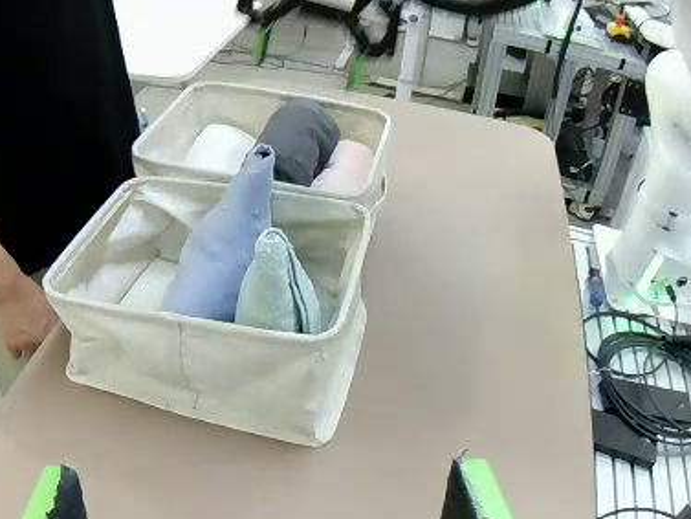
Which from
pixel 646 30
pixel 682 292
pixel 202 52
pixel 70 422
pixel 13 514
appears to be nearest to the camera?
pixel 13 514

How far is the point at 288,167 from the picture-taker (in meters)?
0.737

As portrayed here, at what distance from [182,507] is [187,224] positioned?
31.8 cm

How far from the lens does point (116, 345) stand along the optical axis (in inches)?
22.56

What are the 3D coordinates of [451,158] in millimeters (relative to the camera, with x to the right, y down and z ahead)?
(177, -165, 1079)

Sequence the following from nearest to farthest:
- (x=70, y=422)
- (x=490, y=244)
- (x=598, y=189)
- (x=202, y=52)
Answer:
(x=70, y=422)
(x=490, y=244)
(x=202, y=52)
(x=598, y=189)

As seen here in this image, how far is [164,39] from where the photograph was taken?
1412 mm

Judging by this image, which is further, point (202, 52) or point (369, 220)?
point (202, 52)

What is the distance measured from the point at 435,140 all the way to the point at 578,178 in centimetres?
178.8

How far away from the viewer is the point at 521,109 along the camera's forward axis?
2.974m

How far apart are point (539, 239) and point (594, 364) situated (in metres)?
0.207

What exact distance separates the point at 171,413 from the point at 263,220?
0.208 metres

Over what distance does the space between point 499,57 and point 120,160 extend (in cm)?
180.6

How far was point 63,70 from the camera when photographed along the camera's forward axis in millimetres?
707

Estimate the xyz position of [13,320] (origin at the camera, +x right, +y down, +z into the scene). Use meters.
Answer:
(-0.424, 0.075, 0.777)

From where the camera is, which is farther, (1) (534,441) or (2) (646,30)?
(2) (646,30)

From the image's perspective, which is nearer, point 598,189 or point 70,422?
point 70,422

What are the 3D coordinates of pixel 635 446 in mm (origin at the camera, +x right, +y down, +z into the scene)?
(397, 242, 817)

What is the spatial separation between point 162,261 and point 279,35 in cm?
340.9

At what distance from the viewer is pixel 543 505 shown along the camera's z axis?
1.918 ft

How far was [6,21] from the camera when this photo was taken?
2.046 ft

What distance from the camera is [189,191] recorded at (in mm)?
717

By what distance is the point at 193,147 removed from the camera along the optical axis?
875mm
